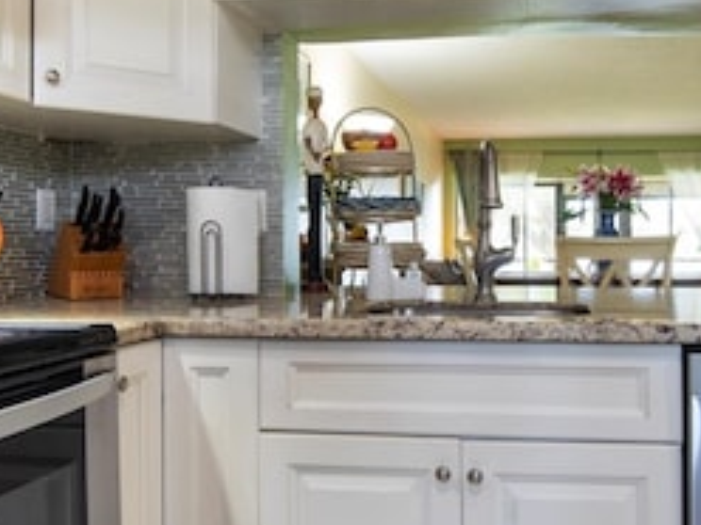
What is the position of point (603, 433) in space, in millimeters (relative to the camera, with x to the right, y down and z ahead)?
(443, 300, 1498)

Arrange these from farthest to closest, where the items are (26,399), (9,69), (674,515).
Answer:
(9,69) > (674,515) > (26,399)

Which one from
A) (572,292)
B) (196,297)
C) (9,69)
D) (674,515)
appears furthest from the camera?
(572,292)

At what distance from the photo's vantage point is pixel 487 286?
2.08 m

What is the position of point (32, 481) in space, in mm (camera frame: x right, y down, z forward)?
(-446, 311, 1239)

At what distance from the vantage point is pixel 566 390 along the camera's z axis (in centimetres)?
152

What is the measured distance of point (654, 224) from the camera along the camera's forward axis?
10.2 m

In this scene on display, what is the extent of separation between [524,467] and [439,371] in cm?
23

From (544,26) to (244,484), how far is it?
144cm

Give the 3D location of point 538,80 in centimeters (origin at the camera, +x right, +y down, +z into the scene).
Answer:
(136, -130, 637)

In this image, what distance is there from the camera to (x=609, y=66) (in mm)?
5834

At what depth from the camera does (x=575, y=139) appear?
32.4 feet

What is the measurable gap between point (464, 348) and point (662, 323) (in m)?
0.34

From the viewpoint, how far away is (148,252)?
7.84ft

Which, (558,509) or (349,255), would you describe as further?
(349,255)

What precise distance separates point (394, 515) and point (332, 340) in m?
0.34

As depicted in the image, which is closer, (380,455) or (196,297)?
(380,455)

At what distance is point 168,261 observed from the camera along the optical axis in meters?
2.38

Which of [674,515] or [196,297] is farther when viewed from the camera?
[196,297]

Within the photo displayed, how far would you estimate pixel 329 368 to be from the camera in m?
1.62

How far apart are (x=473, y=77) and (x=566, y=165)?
164 inches

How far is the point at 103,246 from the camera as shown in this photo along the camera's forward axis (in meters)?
2.22

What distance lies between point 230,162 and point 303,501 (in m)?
1.06
